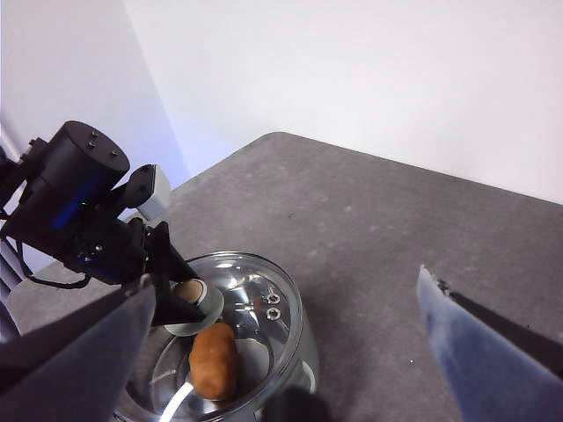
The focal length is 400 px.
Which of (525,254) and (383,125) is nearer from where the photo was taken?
(525,254)

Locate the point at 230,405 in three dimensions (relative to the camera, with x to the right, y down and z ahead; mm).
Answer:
(-56, 192, 390)

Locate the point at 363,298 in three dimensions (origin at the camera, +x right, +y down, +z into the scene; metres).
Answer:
(0.118, 0.139, 0.623)

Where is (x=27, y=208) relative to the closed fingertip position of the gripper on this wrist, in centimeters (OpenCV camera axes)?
(-21.2, -2.7, 19.1)

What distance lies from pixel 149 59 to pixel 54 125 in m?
0.404

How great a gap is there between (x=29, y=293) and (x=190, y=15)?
33.36 inches

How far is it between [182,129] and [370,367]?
4.277ft

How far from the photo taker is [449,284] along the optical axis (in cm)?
61.5

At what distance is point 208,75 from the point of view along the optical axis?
1.253 meters

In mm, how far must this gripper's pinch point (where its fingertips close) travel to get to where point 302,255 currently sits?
594

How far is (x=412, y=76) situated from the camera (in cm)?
78.5

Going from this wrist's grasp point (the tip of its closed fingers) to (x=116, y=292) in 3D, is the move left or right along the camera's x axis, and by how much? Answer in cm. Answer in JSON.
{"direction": "left", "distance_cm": 4.8}

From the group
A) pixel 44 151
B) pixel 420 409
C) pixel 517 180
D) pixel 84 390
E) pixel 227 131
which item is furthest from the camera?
pixel 227 131

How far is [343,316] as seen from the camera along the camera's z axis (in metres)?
0.602

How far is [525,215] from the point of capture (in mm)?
704

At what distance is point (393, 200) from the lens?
0.806 m

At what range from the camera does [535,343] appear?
89 mm

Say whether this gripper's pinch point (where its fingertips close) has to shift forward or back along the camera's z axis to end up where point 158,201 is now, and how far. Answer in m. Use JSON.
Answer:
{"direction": "forward", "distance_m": 0.216}

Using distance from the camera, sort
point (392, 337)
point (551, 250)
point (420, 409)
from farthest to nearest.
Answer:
point (551, 250), point (392, 337), point (420, 409)

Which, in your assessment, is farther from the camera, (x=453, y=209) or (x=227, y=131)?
(x=227, y=131)

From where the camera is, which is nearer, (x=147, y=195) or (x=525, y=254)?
(x=147, y=195)

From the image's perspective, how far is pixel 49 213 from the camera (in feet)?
1.083

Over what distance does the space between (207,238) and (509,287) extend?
1.787 feet

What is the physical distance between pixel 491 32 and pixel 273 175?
20.78 inches

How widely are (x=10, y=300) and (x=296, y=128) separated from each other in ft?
2.519

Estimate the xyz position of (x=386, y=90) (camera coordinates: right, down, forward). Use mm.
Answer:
(208, -253, 843)

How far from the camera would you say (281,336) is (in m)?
0.531
